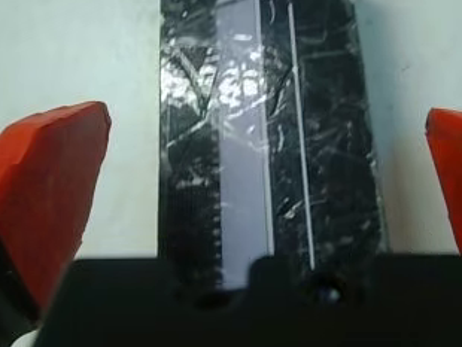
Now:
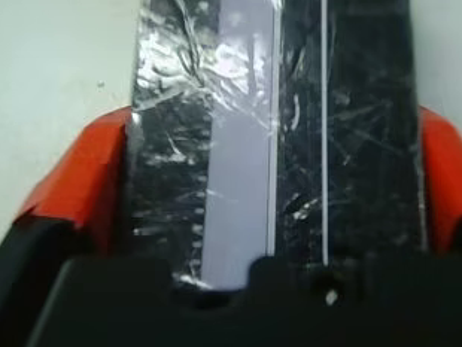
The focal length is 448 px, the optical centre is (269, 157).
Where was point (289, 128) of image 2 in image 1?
moved
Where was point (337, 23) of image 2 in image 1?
moved
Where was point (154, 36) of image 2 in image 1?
moved
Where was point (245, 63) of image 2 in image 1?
moved
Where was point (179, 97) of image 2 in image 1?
moved
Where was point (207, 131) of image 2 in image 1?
moved
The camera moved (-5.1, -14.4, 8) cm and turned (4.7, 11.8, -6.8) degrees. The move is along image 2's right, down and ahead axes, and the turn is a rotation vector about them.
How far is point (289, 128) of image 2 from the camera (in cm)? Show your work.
Same point in image 1: it moved, so can't triangulate
Depth ≈ 10.0 cm
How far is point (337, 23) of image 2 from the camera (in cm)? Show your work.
Same point in image 1: it moved, so can't triangulate
Depth ≈ 10.6 cm
